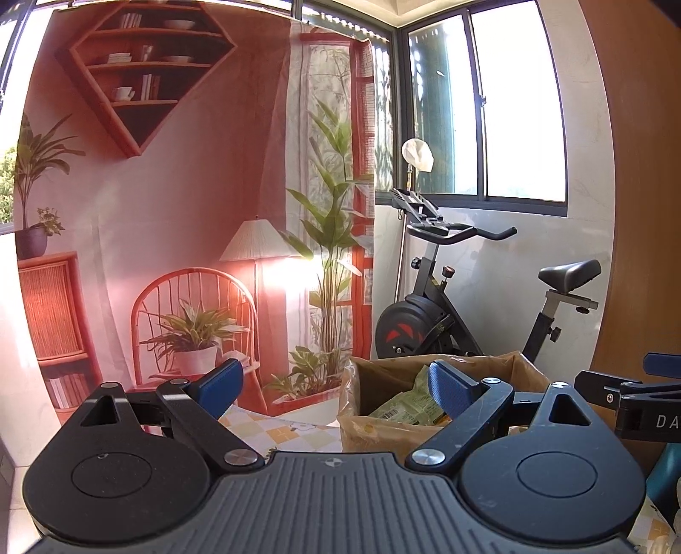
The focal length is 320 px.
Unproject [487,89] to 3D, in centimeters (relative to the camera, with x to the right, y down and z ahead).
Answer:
(81.4, -105.7, 131.0)

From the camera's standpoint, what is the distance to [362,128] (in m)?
1.09

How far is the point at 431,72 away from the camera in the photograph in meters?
1.59

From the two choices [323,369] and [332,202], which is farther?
[323,369]

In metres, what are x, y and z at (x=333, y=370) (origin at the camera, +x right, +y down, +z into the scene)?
(-0.001, 0.326, 1.231)

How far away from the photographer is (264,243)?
962 millimetres

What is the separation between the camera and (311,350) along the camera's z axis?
3.788 feet

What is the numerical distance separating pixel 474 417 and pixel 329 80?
119.1 centimetres

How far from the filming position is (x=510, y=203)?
1.33 metres

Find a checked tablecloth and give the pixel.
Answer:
[281,430]

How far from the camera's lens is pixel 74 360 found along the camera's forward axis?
2.166 ft

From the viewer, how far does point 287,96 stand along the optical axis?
890 mm

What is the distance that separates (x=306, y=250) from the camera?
106.1cm

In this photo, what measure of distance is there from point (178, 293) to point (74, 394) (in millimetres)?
467

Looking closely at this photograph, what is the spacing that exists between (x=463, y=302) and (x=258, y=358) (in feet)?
3.46

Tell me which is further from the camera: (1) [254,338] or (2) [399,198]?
(2) [399,198]

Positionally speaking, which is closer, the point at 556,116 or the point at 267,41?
the point at 267,41

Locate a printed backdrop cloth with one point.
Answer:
(178,205)

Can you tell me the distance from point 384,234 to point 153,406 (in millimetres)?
1651
